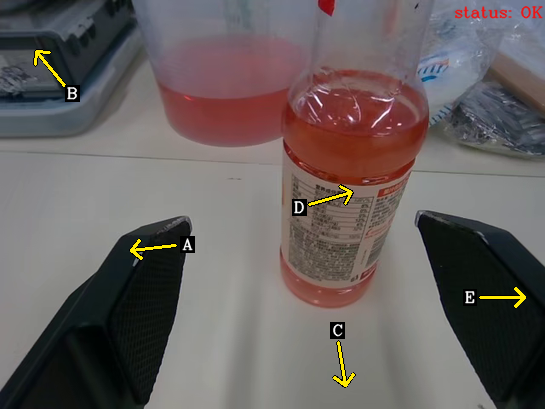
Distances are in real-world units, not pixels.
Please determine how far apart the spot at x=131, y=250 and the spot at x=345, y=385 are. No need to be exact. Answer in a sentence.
The direct distance between the spot at x=131, y=250 and the spot at x=345, y=385 works out to 15 cm.
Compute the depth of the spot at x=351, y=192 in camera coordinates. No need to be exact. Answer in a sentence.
The spot at x=351, y=192 appears at a camera distance of 14 cm.
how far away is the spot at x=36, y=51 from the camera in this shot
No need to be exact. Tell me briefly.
The spot at x=36, y=51 is at a depth of 30 cm.
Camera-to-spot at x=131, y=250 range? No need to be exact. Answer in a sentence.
The distance from the camera to the spot at x=131, y=250 is 7 cm.
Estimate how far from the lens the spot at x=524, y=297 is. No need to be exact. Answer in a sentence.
As far as I can tell, the spot at x=524, y=297 is 6 cm from the camera.
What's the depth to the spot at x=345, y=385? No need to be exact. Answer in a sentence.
The image puts the spot at x=345, y=385 at a depth of 18 cm.
